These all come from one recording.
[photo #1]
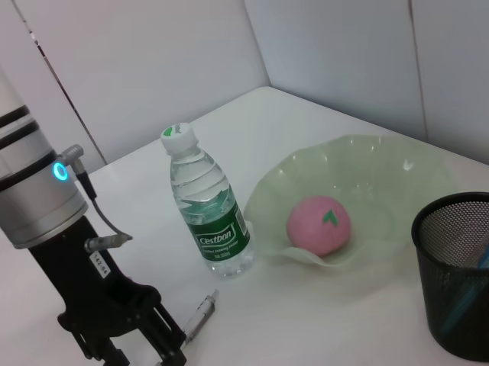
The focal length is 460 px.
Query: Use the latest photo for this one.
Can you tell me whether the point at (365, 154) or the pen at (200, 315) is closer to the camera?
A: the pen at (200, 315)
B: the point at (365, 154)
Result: A: the pen at (200, 315)
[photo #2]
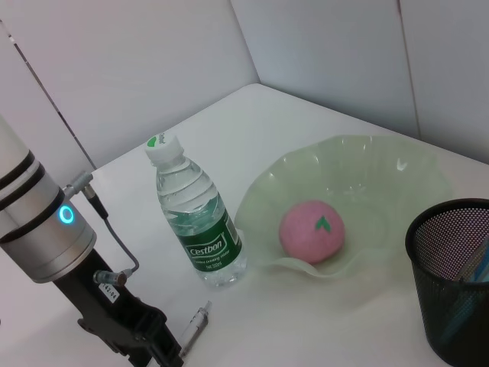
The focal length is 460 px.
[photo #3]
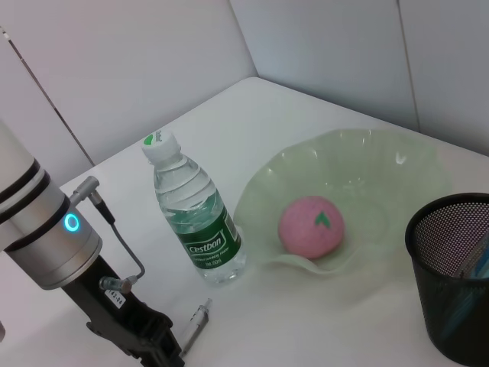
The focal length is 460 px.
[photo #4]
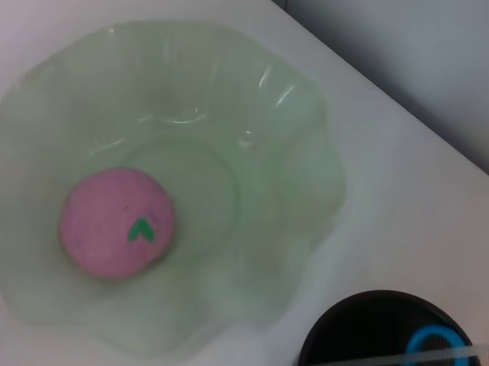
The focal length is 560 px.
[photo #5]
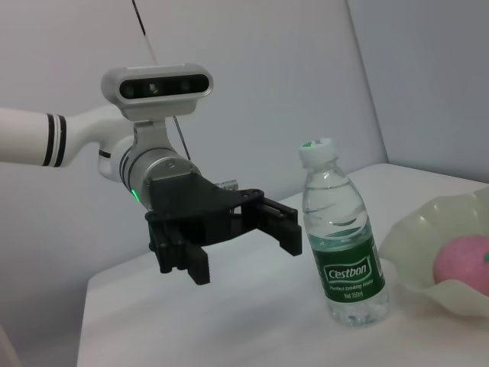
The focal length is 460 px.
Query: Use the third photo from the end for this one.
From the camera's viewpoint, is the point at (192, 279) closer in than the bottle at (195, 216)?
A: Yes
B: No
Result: B: No
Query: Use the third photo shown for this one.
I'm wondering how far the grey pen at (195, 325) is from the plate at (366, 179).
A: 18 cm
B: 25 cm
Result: B: 25 cm
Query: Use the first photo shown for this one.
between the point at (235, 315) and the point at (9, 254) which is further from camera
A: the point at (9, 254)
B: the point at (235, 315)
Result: A: the point at (9, 254)
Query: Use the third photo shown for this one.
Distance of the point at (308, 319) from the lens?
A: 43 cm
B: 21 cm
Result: A: 43 cm
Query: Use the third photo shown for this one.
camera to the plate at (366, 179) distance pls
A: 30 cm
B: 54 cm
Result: B: 54 cm
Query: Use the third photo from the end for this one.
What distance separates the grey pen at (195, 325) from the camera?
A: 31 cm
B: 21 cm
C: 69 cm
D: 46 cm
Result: D: 46 cm
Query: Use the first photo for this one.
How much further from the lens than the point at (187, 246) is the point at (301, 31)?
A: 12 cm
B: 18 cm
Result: B: 18 cm
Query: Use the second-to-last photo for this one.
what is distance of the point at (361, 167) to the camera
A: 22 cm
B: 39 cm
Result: B: 39 cm
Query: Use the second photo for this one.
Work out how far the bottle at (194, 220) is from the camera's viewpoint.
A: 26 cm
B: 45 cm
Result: B: 45 cm
